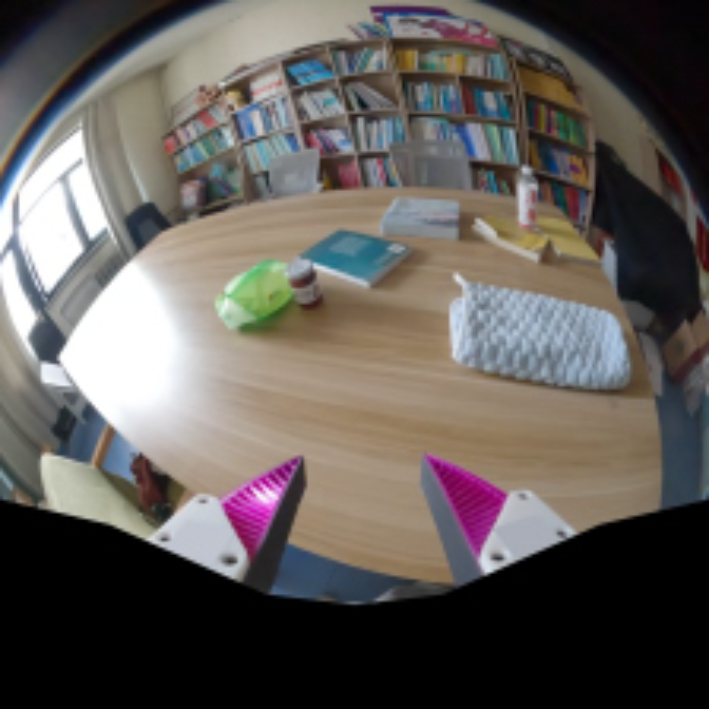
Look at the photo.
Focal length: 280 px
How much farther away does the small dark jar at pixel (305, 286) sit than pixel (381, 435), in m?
0.148 m

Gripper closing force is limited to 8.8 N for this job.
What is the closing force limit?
The closing force limit is 8.8 N.

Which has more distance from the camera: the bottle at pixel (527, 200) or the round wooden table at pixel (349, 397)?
The bottle

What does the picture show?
A gripper with two magenta-lined fingers faces a wooden table holding books, a green bag, a small jar, a bottle and a puffy pale woven item, with full bookshelves behind.

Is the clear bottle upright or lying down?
The clear bottle is standing upright.

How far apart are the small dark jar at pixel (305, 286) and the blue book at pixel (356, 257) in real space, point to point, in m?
0.183 m

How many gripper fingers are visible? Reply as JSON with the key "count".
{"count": 2}

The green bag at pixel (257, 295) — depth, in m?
0.539 m

